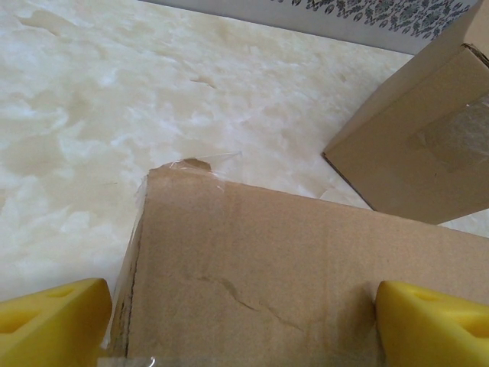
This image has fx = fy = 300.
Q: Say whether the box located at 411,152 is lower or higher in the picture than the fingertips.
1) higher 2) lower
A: 1) higher
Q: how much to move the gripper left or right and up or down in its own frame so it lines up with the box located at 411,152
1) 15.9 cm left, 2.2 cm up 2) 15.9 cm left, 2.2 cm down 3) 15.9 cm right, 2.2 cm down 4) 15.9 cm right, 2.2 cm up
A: 3) 15.9 cm right, 2.2 cm down
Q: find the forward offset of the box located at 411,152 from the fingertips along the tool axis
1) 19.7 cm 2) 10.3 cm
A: 1) 19.7 cm
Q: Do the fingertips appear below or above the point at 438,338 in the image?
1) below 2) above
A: 2) above
